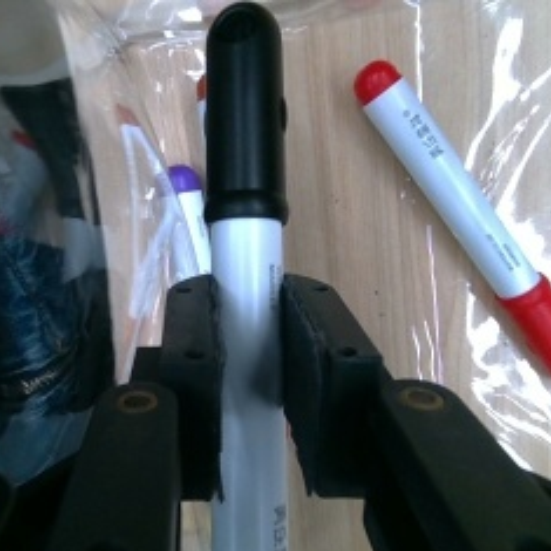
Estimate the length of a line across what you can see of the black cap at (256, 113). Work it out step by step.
True size ≈ 1.9 cm
Endpoints: (205, 113), (287, 113)
Apparent size = 287 − 205 = 82 px
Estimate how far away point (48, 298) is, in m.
0.223
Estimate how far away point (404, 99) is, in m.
0.160
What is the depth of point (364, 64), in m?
0.172
